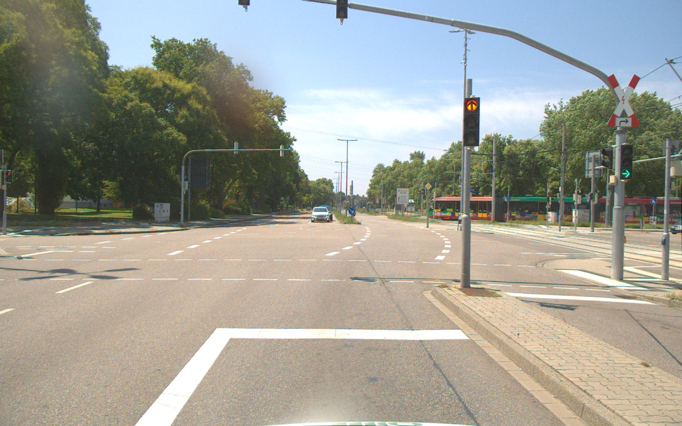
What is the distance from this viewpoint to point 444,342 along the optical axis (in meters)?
6.52

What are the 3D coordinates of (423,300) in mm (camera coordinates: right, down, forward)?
(1244, 1411, 9307)

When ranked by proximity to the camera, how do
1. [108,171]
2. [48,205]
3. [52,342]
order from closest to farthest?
[52,342] < [108,171] < [48,205]

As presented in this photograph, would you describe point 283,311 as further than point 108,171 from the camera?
No

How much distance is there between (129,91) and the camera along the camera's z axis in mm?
45030

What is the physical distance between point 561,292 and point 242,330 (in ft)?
22.7

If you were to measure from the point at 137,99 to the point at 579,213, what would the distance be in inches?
1859

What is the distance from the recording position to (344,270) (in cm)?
1356

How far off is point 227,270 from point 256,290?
11.3 feet

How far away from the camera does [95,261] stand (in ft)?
51.0

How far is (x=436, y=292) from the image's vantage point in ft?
33.1

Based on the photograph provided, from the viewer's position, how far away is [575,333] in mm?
6479

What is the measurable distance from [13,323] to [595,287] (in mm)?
10741

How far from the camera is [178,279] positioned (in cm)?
1182

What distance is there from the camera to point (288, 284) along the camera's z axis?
1107 centimetres

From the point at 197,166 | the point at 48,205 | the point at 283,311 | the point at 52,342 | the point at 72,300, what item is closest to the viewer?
the point at 52,342

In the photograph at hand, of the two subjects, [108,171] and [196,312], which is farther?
[108,171]

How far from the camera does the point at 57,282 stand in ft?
37.2

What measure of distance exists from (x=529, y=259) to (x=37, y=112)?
34.8 metres

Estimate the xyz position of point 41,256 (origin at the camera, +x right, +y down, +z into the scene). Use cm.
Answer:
(-900, 131, 1694)

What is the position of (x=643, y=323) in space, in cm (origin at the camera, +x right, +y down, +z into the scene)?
(416, 152, 803)

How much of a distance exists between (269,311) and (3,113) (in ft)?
125

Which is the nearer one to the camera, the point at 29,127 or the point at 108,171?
the point at 108,171
